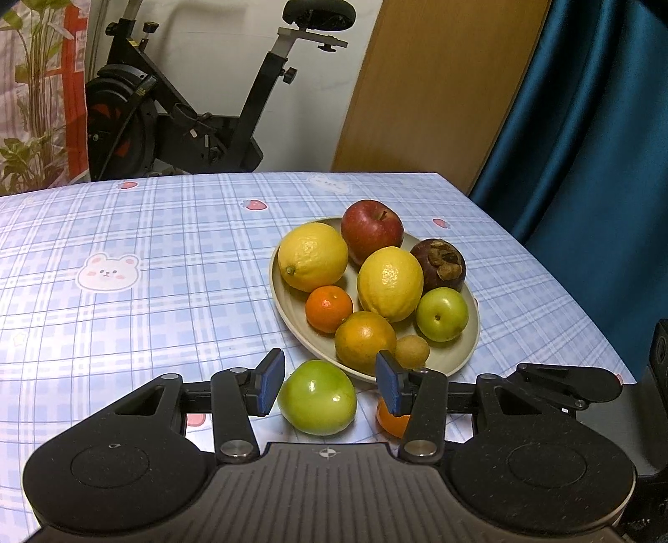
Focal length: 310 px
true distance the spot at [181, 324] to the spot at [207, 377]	49mm
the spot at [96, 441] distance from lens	48mm
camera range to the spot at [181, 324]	211mm
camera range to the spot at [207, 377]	188mm
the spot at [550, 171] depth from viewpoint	483mm
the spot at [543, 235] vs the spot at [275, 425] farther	the spot at [543, 235]
